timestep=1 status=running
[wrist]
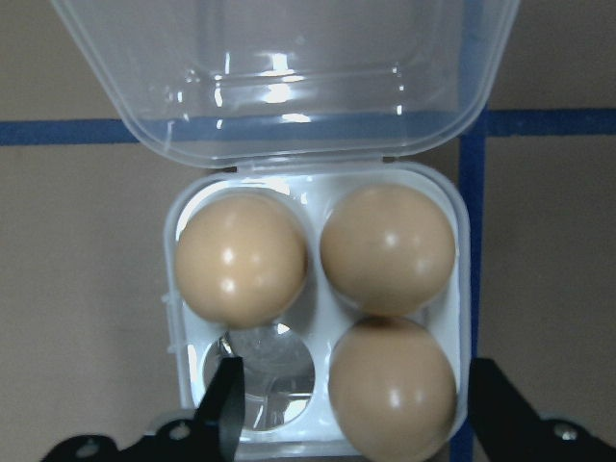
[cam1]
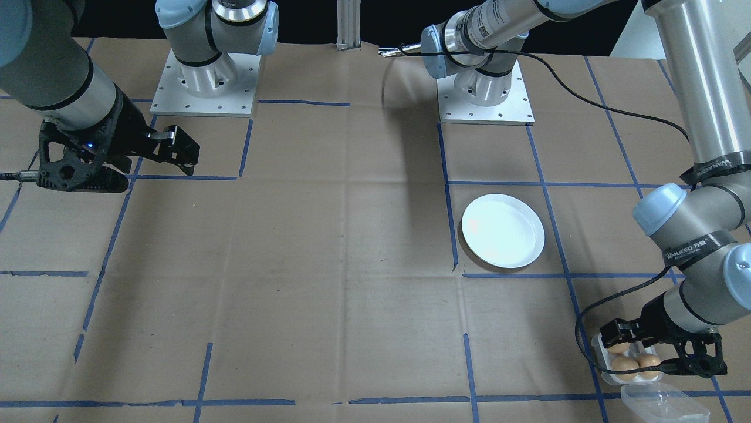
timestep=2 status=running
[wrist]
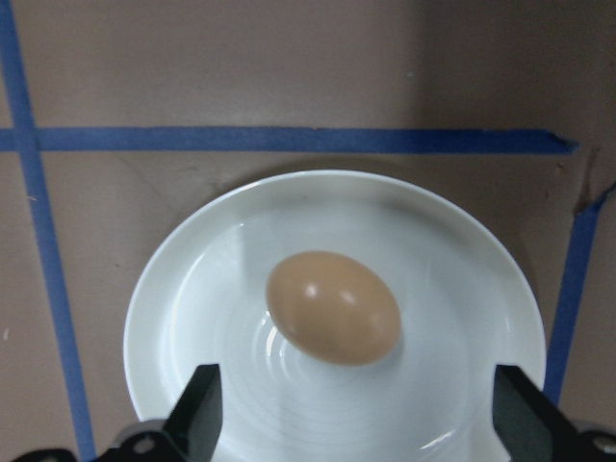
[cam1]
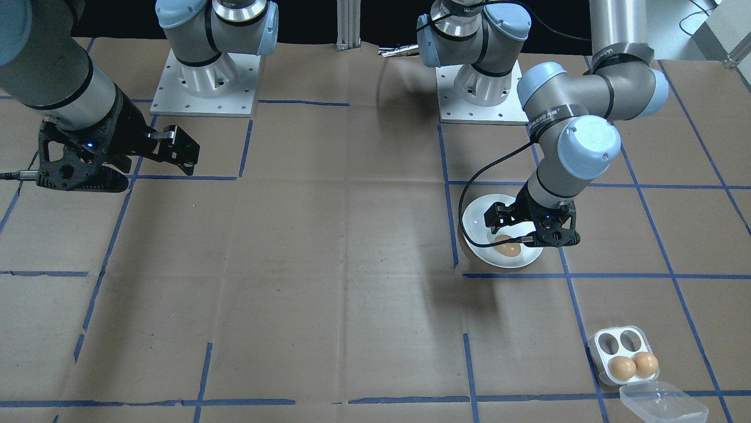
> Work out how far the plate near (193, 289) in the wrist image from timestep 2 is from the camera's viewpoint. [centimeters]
20.1 centimeters
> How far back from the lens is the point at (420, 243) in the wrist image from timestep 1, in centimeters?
12.5 centimeters
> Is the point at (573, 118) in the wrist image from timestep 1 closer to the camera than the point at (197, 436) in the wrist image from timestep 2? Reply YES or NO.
NO
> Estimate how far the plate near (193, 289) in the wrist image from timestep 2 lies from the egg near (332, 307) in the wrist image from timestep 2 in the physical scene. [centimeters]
6.3 centimeters
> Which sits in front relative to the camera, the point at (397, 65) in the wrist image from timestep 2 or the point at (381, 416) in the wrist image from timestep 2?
the point at (397, 65) in the wrist image from timestep 2
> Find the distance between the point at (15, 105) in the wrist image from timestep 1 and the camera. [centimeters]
18.0 centimeters
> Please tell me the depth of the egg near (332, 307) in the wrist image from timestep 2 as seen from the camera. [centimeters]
19.4 centimeters
